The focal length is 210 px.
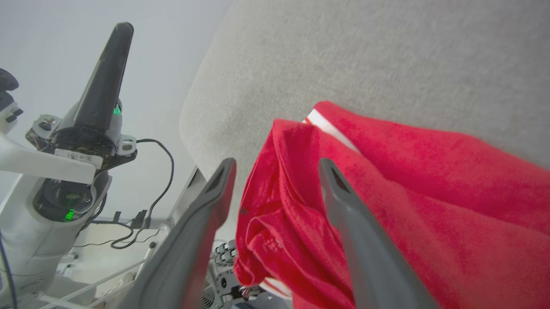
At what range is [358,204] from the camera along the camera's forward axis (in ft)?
0.250

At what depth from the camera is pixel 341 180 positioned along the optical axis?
0.089 meters

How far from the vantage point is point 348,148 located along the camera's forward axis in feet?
0.497

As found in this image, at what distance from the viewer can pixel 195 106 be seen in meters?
0.424

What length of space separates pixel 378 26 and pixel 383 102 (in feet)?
0.246

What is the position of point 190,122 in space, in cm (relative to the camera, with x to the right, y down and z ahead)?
(-16.7, -6.1, 42.2)

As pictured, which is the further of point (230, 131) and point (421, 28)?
point (230, 131)

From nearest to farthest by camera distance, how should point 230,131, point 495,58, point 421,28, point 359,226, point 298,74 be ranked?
point 359,226
point 495,58
point 421,28
point 298,74
point 230,131

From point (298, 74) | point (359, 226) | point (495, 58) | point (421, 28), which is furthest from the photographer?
point (298, 74)

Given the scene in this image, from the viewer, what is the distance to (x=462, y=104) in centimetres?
12.5

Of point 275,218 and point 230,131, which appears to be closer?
point 275,218

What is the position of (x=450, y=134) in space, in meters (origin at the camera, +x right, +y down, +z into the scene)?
(0.104, -0.011, 0.121)

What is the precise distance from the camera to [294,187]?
14.9 cm

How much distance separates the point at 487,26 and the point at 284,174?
0.534ft

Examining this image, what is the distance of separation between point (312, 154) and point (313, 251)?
69 mm

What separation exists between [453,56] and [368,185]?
0.104 metres

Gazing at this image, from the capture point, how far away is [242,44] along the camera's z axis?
0.352 metres

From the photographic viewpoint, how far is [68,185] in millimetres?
184

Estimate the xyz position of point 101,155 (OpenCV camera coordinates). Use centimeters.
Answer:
(-14.8, 0.3, 17.6)

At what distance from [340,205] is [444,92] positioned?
119mm

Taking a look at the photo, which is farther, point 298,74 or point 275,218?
point 298,74

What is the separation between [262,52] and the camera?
30.0cm

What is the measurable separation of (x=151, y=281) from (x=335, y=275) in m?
0.108
